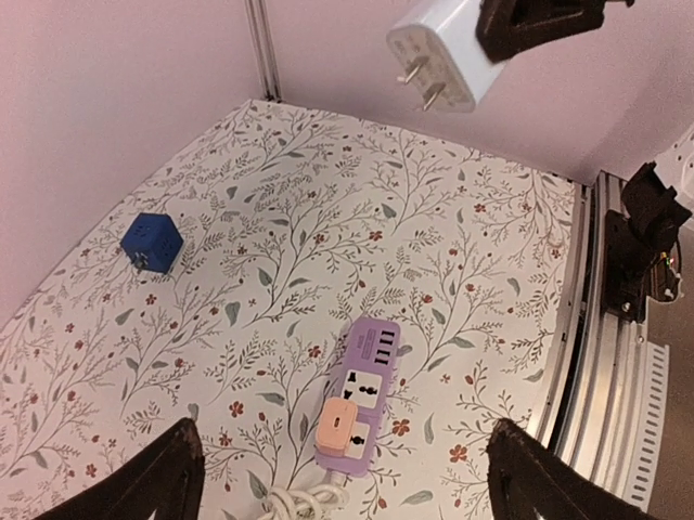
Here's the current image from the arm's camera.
Operator: How far is it from the strip seen at (369, 379) over to the spot at pixel (116, 313) in centimetres?
Robot: 34.9 cm
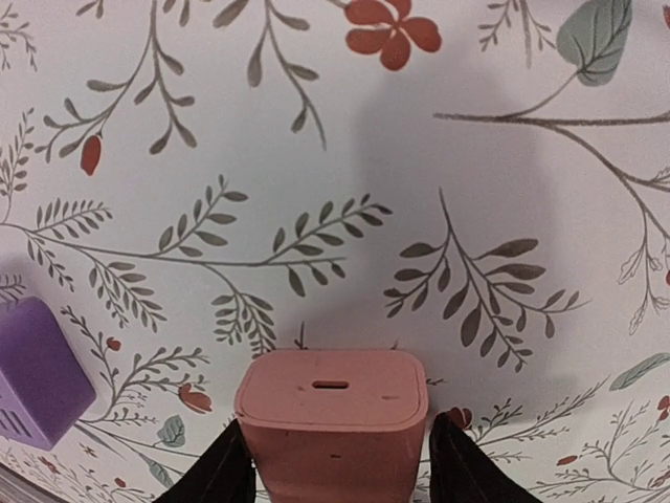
Operator: How far is it from the pink block seen at (333, 418) over to the spot at pixel (304, 481) in centimetres?
Robot: 2.4 cm
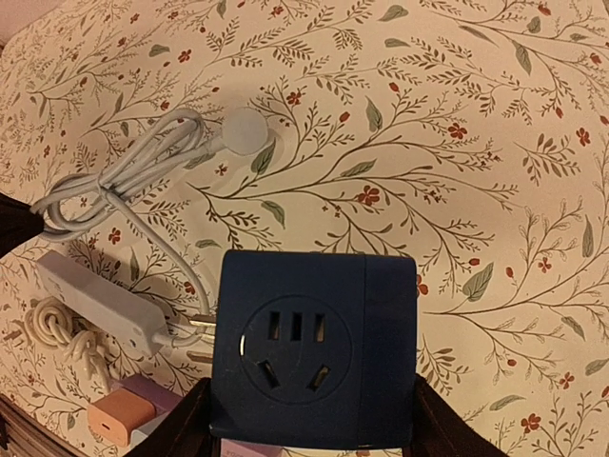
Operator: How far is it from the spot at pixel (347, 201) over to the cube seen at (295, 314) in centimetres?
Robot: 16.4 cm
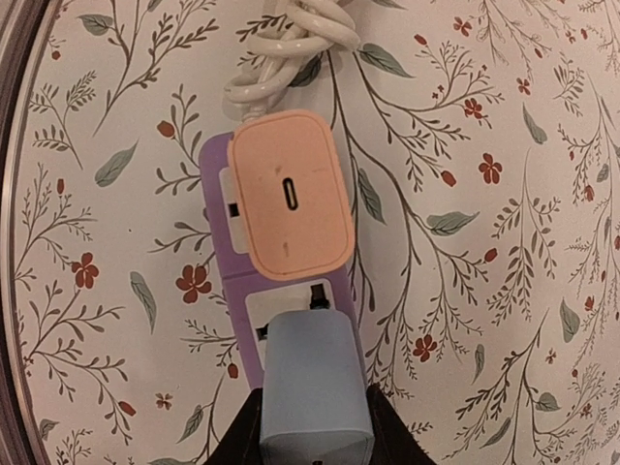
Operator: How far is it from the pink adapter seen at (292, 194) over to the light blue plug seen at (315, 388) in centimetres?
Robot: 4.8 cm
